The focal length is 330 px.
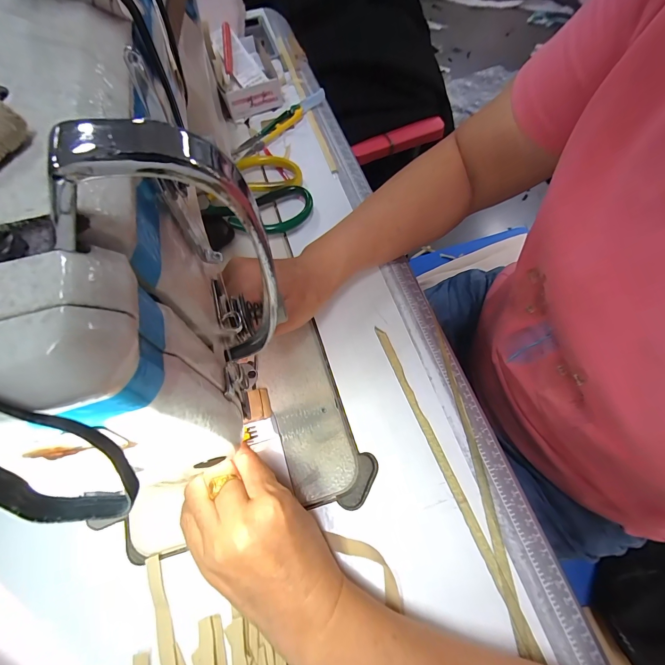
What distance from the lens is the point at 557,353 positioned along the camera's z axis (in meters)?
0.30

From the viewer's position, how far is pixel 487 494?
247 millimetres

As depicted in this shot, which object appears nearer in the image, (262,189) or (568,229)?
(568,229)

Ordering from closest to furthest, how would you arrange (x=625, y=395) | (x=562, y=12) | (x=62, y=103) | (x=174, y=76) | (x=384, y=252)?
1. (x=62, y=103)
2. (x=174, y=76)
3. (x=625, y=395)
4. (x=384, y=252)
5. (x=562, y=12)

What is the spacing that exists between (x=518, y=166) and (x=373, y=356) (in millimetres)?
203

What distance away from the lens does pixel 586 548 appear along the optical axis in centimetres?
36.2

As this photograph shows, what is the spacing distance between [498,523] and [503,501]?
0.02 metres

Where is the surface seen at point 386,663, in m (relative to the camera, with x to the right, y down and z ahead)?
(0.028, 0.174, 0.170)

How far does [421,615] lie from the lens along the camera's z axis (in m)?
0.21

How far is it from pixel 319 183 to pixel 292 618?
15.11 inches

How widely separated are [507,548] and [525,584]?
0.02 metres

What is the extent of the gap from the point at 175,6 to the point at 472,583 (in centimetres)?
39.4

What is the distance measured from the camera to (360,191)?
0.38 metres

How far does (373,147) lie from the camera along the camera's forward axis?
81.9 centimetres

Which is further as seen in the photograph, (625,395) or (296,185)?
(296,185)

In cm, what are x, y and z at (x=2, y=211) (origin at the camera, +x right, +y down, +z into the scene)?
(-7.1, -2.6, 7.0)

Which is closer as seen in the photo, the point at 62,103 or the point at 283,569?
the point at 62,103

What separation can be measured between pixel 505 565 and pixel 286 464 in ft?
0.55

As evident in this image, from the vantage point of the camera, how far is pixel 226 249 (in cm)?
34.5

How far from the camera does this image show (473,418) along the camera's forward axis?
0.906 ft

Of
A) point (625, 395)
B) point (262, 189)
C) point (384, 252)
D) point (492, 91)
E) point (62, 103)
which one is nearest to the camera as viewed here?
point (62, 103)

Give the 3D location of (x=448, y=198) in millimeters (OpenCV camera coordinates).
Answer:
(109, -127, 324)

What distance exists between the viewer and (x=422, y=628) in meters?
0.19
